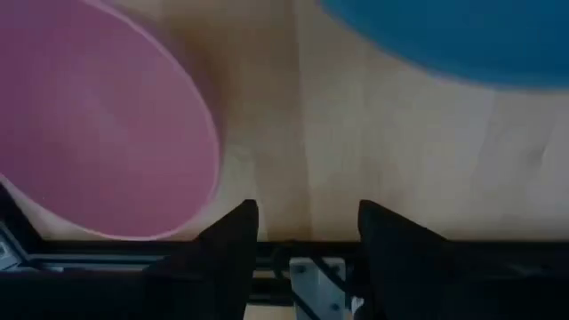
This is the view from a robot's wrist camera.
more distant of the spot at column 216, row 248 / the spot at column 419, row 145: spot at column 419, row 145
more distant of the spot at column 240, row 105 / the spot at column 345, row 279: spot at column 345, row 279
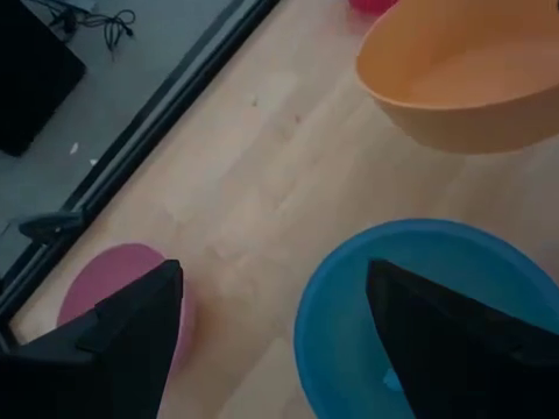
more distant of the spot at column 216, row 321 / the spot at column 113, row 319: spot at column 216, row 321
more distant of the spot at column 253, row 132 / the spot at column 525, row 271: spot at column 253, row 132
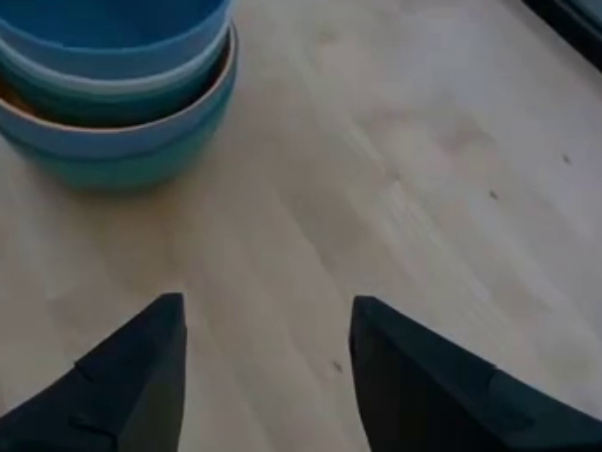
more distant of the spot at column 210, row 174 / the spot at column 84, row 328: spot at column 210, row 174
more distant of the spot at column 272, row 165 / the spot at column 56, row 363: spot at column 272, row 165
